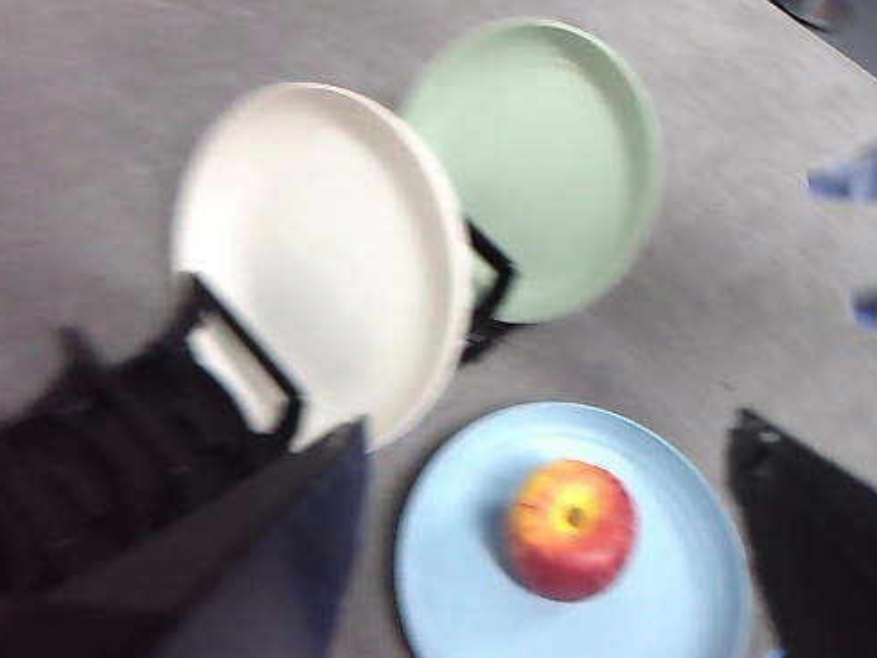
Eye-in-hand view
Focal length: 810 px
Question: In a horizontally flipped, selfie-style version of this photo, is the blue plate at x=664, y=637 on the right or left?
Answer: left

Question: If I push the blue plate at x=664, y=637 from its left side, will it move toward the centre or away from the centre of the photo?
Answer: away from the centre

